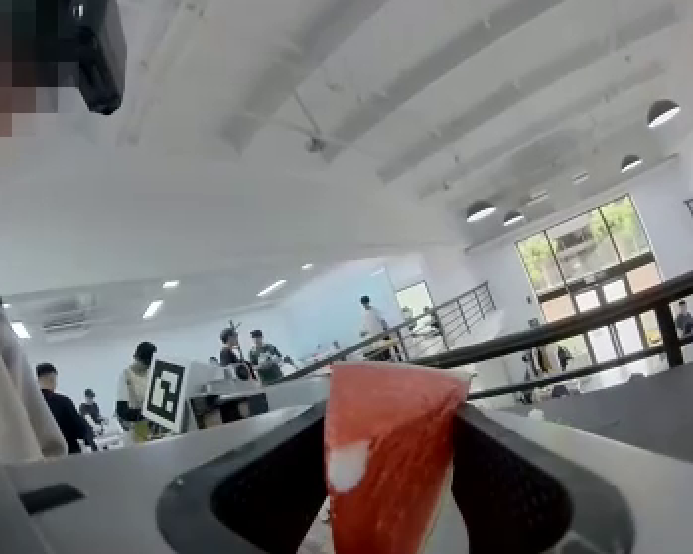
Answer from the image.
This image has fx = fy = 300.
Find the depth of point (139, 318).
a) 3.78 m
b) 1.48 m
c) 6.04 m
d) 2.36 m
c
Find the depth of point (360, 94).
a) 3.41 m
b) 6.04 m
a
Find the depth of point (618, 213).
a) 2.88 m
b) 4.07 m
c) 2.04 m
d) 5.74 m
d
Find the depth of point (429, 181).
a) 3.39 m
b) 6.05 m
b
Find the depth of point (336, 0).
a) 0.64 m
b) 0.36 m
c) 2.02 m
d) 1.14 m
c
Find the depth of point (364, 139).
a) 1.15 m
b) 2.23 m
c) 4.36 m
c
Camera distance of point (149, 253)?
a) 2.62 m
b) 5.59 m
a
